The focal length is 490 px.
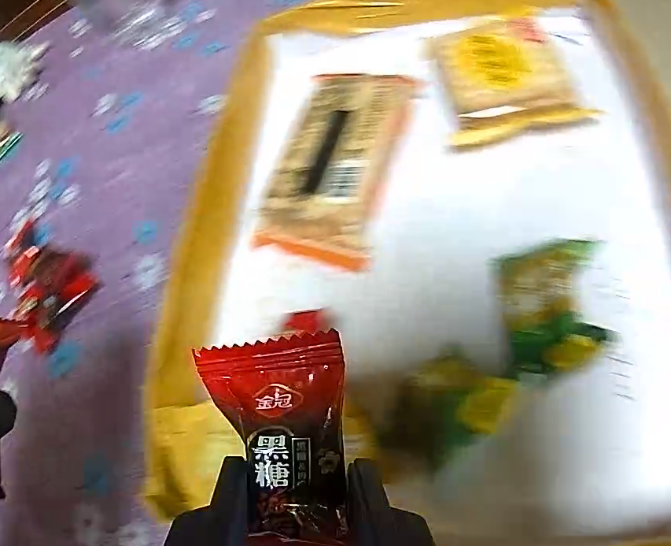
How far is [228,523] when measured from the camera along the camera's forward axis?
0.083 m

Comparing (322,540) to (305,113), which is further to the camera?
(305,113)

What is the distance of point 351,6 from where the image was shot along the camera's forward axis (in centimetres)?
29.7

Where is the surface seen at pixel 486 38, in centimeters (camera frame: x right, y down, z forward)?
(9.0, -14.1, 25.4)

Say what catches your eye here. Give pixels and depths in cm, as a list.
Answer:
- yellow-rimmed tray (197, 247): 23.6 cm

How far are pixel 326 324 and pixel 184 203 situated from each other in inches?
5.60

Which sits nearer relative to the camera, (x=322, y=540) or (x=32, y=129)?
(x=322, y=540)

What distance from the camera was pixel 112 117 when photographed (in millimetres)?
397

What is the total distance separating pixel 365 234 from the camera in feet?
0.767

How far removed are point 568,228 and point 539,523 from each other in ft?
0.425

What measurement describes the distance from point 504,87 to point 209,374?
0.211 meters

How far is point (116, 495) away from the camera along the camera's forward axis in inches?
8.70

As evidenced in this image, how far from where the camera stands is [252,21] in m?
0.395

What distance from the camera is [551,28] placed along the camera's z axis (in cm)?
26.8

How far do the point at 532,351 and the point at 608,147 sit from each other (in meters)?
0.126

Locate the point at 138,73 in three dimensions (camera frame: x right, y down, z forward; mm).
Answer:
(-187, -203, 422)

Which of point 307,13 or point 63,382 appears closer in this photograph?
point 63,382

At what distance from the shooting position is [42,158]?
1.353 feet
